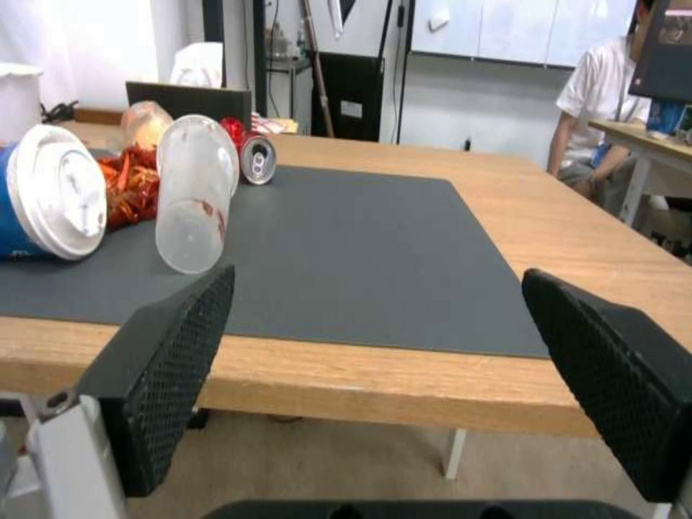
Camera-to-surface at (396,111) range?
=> about 105.0 inches
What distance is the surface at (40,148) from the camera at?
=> about 10.8 inches
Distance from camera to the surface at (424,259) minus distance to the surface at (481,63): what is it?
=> about -87.8 inches
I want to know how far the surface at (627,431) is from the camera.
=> about 3.1 inches
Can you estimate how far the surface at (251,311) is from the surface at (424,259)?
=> about 6.9 inches
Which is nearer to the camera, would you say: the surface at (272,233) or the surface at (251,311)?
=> the surface at (251,311)
